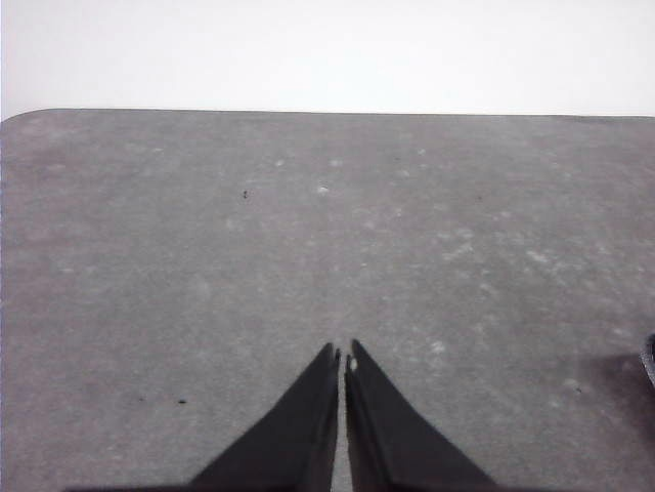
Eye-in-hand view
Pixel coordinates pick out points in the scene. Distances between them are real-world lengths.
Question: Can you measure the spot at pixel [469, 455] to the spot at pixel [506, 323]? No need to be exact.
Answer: about 11 cm

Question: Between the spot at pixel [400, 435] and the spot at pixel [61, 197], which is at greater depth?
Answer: the spot at pixel [61, 197]

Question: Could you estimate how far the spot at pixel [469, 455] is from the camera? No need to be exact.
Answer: about 23 cm

